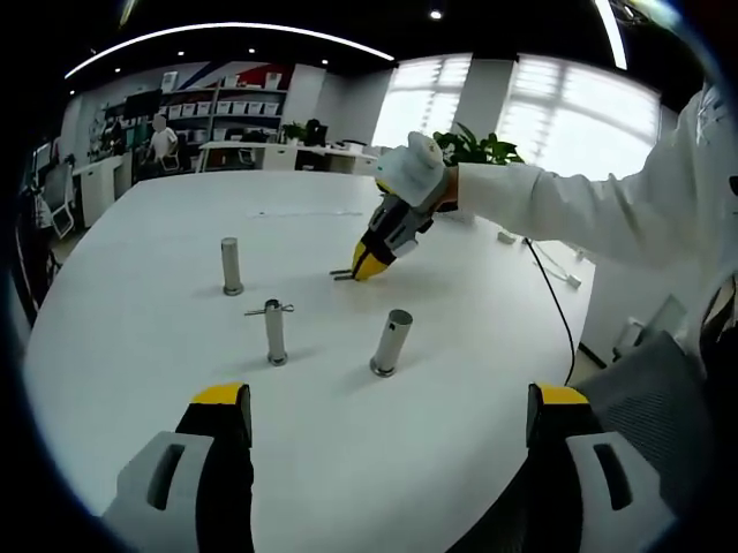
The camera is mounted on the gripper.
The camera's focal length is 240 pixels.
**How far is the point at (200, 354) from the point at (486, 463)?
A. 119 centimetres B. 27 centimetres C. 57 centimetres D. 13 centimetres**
B

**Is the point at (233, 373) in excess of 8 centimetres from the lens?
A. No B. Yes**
B

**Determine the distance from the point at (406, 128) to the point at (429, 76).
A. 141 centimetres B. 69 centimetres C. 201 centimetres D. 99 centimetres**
D

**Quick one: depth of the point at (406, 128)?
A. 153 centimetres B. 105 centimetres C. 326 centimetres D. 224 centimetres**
C

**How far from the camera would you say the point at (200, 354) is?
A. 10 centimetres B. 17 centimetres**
B

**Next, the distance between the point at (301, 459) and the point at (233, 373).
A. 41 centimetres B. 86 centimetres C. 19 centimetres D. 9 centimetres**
D

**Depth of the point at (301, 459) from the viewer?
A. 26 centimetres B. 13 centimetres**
B

